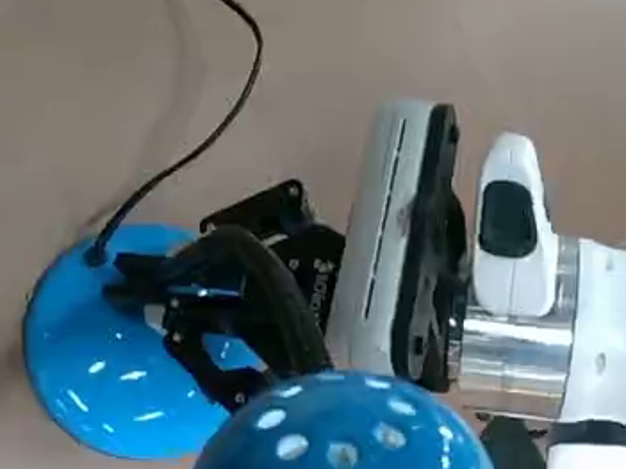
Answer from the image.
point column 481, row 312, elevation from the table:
21.6 centimeters.
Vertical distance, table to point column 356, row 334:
22.0 centimeters.
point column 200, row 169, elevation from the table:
0.0 centimeters.
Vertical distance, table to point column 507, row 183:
23.8 centimeters.
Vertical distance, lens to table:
41.1 centimeters.
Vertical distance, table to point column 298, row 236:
12.4 centimeters.
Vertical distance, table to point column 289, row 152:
0.0 centimeters.
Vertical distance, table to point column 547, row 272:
24.0 centimeters.
